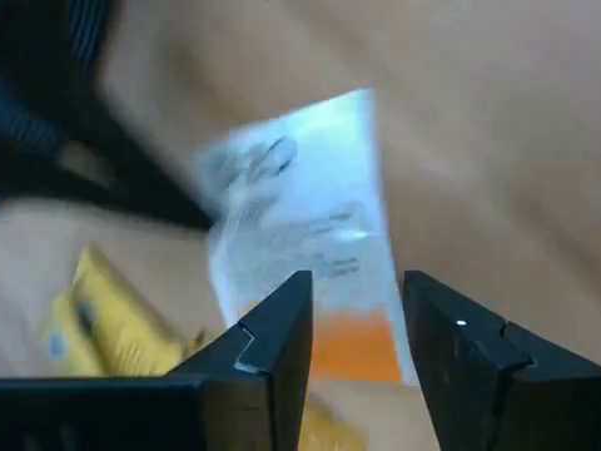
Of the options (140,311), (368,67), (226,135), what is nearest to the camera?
(368,67)

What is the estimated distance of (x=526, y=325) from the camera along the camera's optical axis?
9.7 centimetres

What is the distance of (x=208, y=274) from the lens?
0.154 meters

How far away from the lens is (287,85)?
0.400ft

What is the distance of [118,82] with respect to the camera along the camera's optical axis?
0.533ft

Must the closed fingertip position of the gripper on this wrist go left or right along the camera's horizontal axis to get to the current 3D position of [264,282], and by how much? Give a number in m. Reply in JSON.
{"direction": "left", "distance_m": 0.029}

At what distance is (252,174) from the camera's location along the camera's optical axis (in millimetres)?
128

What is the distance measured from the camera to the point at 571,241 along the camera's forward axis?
0.291ft

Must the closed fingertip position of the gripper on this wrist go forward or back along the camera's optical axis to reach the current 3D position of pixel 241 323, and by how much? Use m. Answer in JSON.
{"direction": "back", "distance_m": 0.033}

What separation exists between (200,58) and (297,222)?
6.5cm

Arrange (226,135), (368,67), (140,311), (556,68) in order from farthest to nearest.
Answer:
(140,311) → (226,135) → (368,67) → (556,68)

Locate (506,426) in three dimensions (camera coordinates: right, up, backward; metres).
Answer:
(0.031, -0.030, -0.058)

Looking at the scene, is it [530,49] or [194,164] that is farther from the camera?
[194,164]

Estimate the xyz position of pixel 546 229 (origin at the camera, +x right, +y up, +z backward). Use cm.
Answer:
(5.7, -0.1, -9.1)

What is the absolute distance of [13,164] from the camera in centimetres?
9.6

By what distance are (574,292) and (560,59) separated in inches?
2.06

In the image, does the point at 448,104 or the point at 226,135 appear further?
the point at 226,135

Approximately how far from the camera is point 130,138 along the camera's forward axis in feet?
0.370

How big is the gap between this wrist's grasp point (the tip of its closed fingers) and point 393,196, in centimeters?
2.7

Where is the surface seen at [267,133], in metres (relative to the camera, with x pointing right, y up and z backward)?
(-0.010, 0.028, -0.124)

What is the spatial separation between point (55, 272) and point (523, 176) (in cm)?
21.7

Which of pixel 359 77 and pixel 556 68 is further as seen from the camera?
pixel 359 77

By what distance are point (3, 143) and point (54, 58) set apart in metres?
0.023

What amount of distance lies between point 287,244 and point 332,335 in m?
0.031

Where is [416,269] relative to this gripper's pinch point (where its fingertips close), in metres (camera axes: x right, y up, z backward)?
(0.014, 0.006, -0.002)

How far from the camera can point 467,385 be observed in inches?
2.75

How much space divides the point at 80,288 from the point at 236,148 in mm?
113
